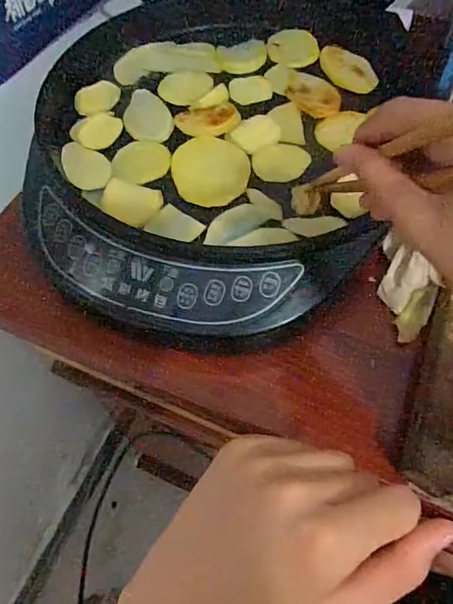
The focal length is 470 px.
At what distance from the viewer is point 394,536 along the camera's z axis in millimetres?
177

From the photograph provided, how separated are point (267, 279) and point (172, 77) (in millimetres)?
236

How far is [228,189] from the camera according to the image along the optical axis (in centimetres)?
36.2

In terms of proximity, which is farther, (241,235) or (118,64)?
(118,64)

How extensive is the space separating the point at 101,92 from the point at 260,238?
218 millimetres

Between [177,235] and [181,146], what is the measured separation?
0.302 feet

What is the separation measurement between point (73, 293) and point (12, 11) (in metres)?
0.265

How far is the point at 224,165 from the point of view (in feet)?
1.223

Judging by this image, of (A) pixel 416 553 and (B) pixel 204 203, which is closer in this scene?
(A) pixel 416 553

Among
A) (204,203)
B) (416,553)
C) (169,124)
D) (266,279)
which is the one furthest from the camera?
(169,124)

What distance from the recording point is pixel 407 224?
197mm

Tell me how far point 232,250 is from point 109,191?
0.110 m

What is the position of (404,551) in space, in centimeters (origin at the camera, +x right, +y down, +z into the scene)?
(6.9, 9.7, 18.2)

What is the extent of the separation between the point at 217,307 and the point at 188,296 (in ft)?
0.068

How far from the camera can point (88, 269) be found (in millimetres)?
326

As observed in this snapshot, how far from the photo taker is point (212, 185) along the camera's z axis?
36.3 centimetres

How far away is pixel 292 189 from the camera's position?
14.25 inches

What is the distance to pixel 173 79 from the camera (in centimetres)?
42.4

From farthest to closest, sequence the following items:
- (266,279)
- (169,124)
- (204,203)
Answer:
(169,124) > (204,203) > (266,279)

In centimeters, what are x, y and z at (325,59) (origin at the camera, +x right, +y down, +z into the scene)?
(9.5, -23.4, 44.8)

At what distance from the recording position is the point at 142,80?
432 millimetres

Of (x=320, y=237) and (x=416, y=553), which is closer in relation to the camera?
(x=416, y=553)

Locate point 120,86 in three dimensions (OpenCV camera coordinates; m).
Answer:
(-0.098, -0.199, 0.430)
